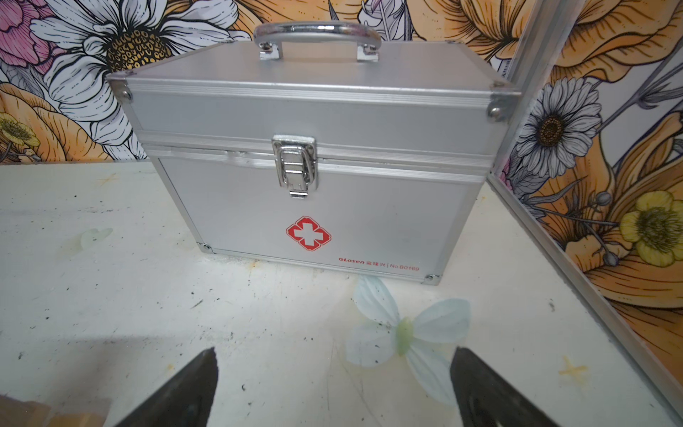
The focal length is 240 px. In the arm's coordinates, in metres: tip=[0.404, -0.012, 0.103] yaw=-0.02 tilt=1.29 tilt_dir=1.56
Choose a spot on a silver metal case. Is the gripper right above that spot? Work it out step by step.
Silver metal case: pixel (321, 156)
Spot straight below the gripper: (337, 420)
Error right in the picture ≈ -0.006 m
Error up in the picture ≈ 0.114 m
Picture right, in the arm's axes = (cos(yaw), sin(yaw)) = (cos(-0.02), sin(-0.02)) = (1.000, -0.020)
Picture up, in the arm's axes = (-sin(yaw), cos(yaw)) = (0.020, 1.000)
Move = error right × picture right + error up × picture up = -0.006 × (1.000, -0.020) + 0.114 × (0.020, 1.000) = (-0.004, 0.114) m
Target = tip + move = (0.404, -0.012) + (-0.004, 0.114) = (0.400, 0.102) m
Distance to move = √((-0.004)² + 0.114²) = 0.114 m
Lined up (within 0.02 m)? 0.114 ≥ 0.02, so no
